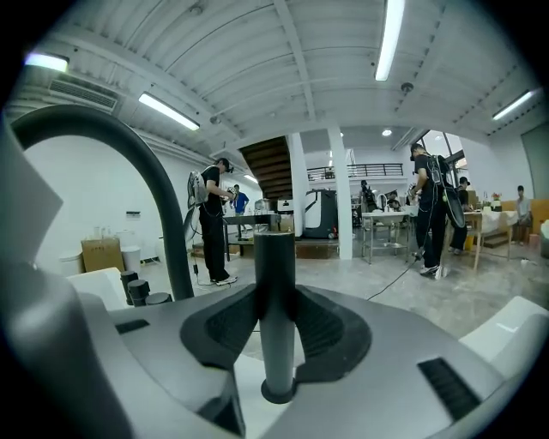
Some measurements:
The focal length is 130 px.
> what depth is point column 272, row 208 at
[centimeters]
I'd say 379.1 cm.
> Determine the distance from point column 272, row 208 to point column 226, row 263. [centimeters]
Roughly 205.4 cm in a straight line.
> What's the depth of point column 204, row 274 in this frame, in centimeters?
Looks like 180.2 cm.
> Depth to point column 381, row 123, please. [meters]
1.906 m, roughly.
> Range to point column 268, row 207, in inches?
About 143.7 in from the camera.
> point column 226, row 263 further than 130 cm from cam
yes
